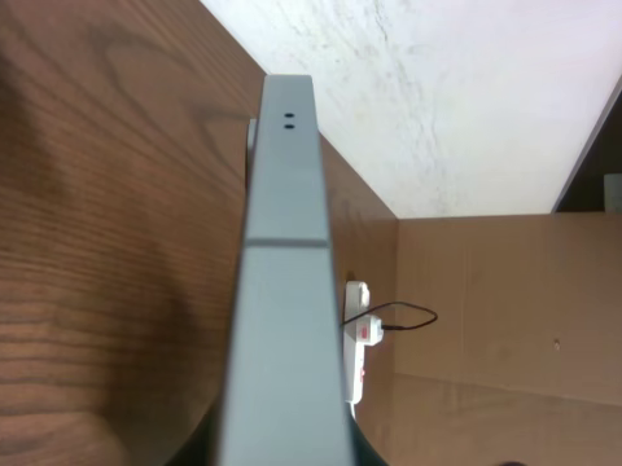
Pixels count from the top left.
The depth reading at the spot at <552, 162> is 72.4 cm.
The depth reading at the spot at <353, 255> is 79.8 cm.
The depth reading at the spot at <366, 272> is 87.6 cm.
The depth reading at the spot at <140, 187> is 29.9 cm.
